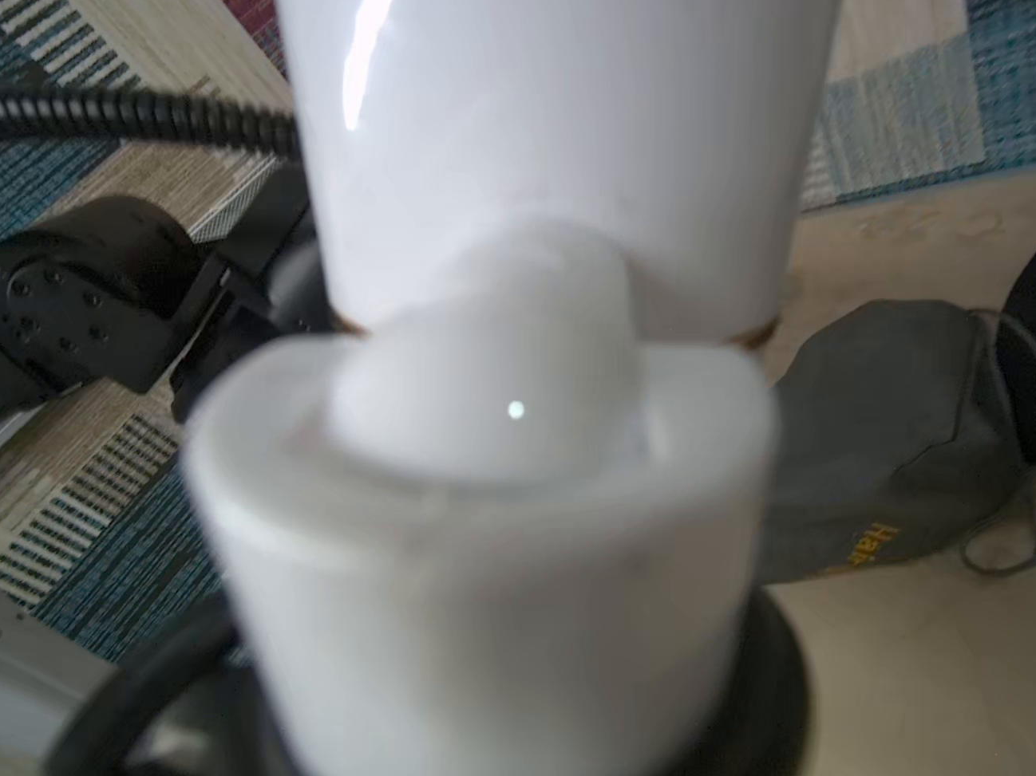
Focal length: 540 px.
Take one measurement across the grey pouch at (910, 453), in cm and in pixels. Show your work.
Real size ≈ 16.0 cm
Endpoints: (905, 301), (915, 557)
Size in the image = sqrt((915 - 905)^2 + (557 - 301)^2) = 256 px
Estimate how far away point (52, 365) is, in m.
0.24
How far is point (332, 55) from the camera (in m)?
0.06
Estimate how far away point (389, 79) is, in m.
0.06
